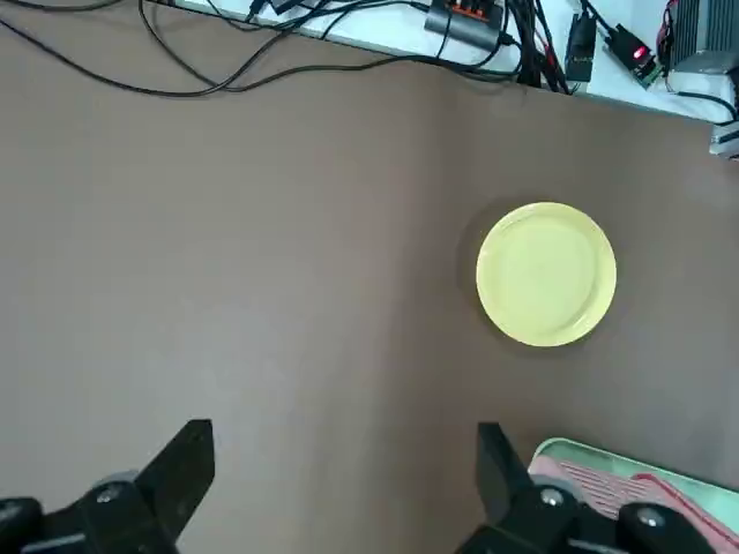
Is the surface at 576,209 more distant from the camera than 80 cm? no
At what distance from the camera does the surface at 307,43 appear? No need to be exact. 58 cm
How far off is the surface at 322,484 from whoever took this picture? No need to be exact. 58 cm
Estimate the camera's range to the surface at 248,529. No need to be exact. 57 cm
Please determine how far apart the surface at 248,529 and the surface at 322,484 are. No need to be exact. 11 cm
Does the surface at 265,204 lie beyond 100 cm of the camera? no
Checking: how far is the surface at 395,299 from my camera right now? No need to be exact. 58 cm
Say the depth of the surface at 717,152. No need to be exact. 60 cm
